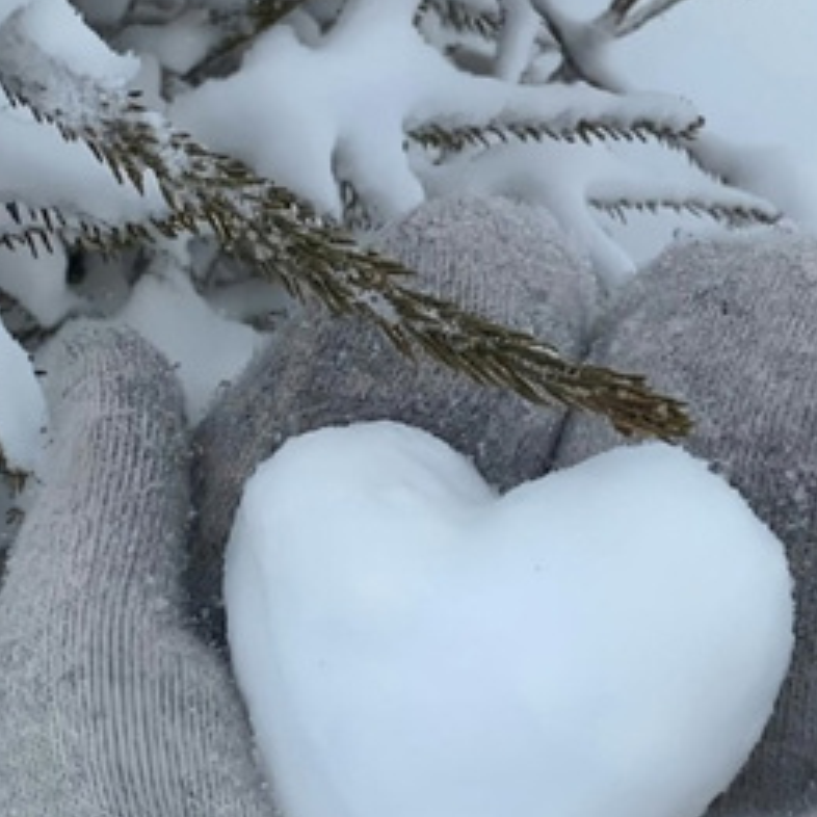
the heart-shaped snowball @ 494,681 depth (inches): 22.9
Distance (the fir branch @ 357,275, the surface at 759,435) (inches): 5.9
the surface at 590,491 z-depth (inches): 23.8
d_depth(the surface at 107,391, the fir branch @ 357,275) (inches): 4.9
